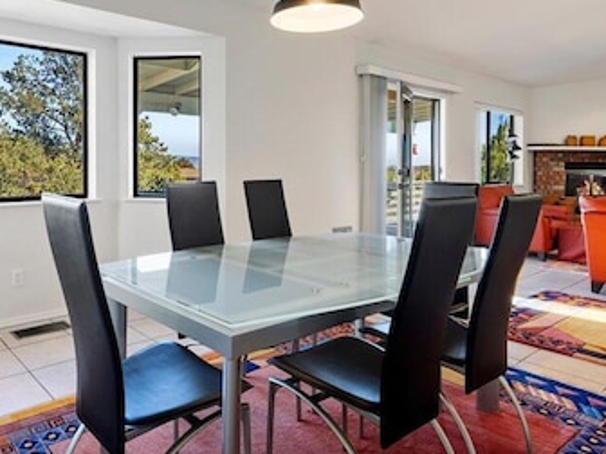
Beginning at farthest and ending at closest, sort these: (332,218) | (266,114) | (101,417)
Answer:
(332,218), (266,114), (101,417)

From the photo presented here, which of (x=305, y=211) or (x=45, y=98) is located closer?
(x=45, y=98)

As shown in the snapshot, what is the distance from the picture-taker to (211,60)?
382cm

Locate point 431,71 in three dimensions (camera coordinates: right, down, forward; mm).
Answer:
(1574, -2012, 6471)

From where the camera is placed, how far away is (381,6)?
430 centimetres

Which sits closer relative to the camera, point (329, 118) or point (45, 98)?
point (45, 98)

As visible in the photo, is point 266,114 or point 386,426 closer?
point 386,426

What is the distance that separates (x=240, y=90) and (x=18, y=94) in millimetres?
1759

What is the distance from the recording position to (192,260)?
7.81 ft

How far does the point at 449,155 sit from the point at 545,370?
166 inches

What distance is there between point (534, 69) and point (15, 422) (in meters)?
8.04

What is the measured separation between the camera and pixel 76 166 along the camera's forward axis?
3.76 meters

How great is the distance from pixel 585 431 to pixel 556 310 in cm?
213

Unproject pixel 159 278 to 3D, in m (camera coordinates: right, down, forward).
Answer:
(-0.60, 0.21, 1.99)

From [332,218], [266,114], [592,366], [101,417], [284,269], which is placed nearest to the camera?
[101,417]

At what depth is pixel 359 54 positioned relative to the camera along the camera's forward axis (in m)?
5.20

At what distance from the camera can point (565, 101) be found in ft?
30.5

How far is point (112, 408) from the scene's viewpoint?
1364 millimetres

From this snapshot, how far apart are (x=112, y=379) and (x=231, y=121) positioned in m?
2.87

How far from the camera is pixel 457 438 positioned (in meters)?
2.48

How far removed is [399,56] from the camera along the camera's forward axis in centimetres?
582

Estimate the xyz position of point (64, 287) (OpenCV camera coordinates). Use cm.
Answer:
(-74, 19, 144)

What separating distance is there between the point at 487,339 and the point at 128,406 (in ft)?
4.33
